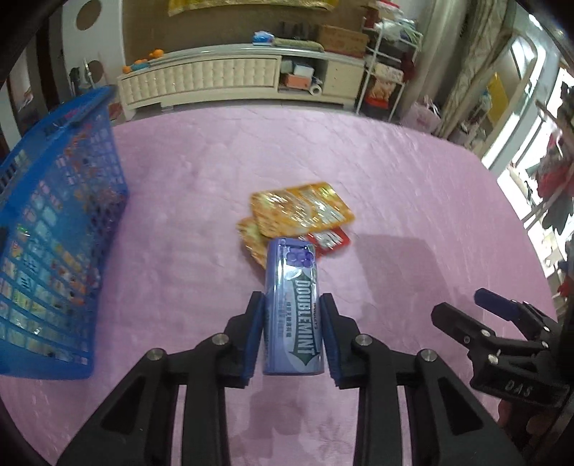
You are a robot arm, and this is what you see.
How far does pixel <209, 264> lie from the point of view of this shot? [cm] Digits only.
19.2
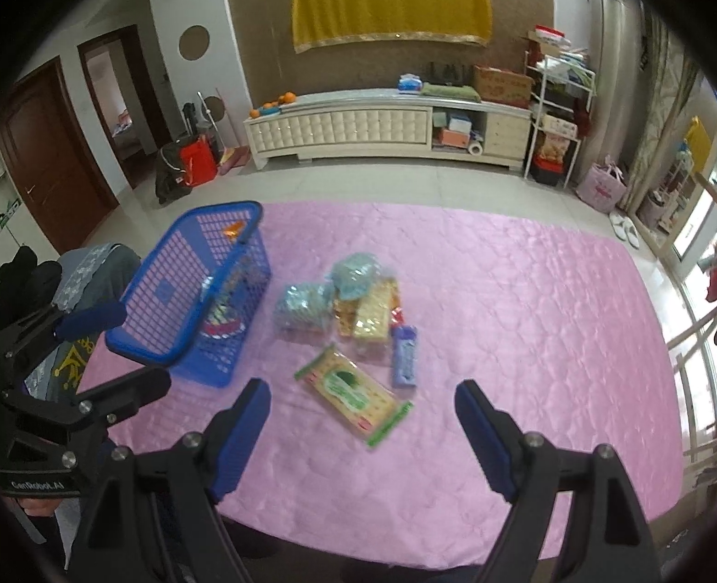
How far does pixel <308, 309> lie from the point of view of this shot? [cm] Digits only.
34.2
